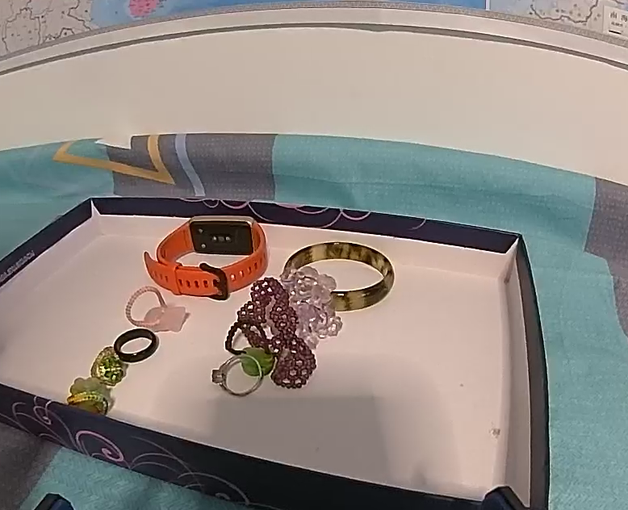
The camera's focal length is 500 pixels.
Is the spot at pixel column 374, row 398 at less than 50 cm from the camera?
yes
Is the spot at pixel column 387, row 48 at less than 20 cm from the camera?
no
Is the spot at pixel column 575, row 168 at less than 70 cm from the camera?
yes
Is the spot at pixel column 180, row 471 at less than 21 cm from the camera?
yes
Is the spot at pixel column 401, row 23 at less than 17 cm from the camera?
no
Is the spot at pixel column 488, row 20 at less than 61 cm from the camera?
yes
